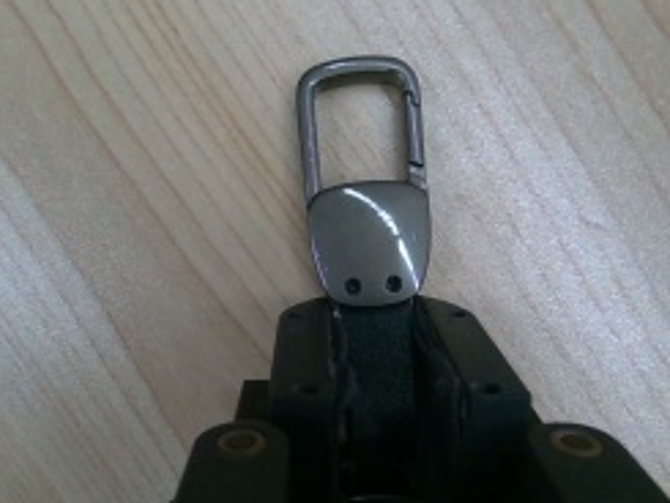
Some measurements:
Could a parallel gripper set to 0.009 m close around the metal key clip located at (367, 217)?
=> nope
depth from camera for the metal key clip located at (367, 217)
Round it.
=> 9 cm
